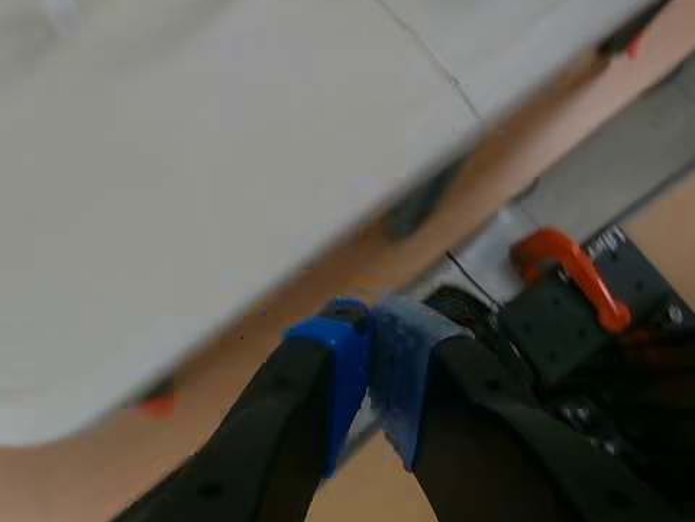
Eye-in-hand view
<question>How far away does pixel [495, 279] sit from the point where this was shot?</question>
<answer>0.511 m</answer>
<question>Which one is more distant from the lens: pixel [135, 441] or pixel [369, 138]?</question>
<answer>pixel [135, 441]</answer>
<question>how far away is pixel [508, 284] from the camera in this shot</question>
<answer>0.512 m</answer>
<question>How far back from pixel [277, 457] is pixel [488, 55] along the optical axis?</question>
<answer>0.189 m</answer>
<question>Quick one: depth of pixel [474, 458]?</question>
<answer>0.089 m</answer>
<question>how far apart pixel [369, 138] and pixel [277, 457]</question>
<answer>0.198 m</answer>
